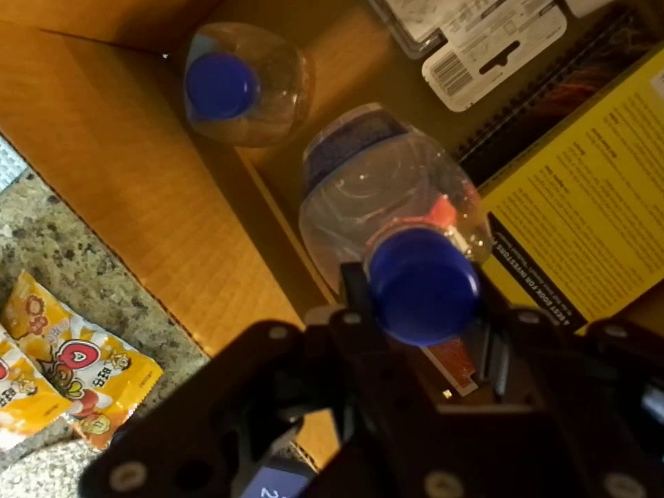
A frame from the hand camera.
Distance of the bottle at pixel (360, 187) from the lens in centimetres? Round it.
18 cm
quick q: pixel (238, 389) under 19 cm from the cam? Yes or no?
yes
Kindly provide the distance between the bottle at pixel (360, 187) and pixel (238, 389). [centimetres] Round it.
10 cm
